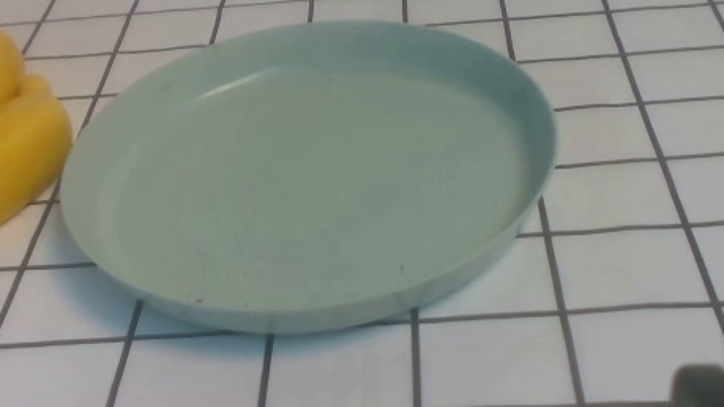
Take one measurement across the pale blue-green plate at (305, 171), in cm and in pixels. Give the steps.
True span ≈ 18.8 cm
Edge pixels: (61, 201), (555, 156)
Span in pixels = √((555 - 61)² + (201 - 156)²) = 496 px
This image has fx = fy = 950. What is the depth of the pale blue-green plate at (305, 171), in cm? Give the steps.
Distance = focal length · true span / span in pixels = 950 · 18.8 / 496 = 36.0 cm
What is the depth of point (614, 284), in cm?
32.6
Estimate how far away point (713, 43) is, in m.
0.442
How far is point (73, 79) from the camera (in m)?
0.476
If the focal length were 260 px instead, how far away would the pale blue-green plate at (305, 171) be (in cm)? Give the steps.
Distance = focal length · true span / span in pixels = 260 · 18.8 / 496 = 9.9 cm
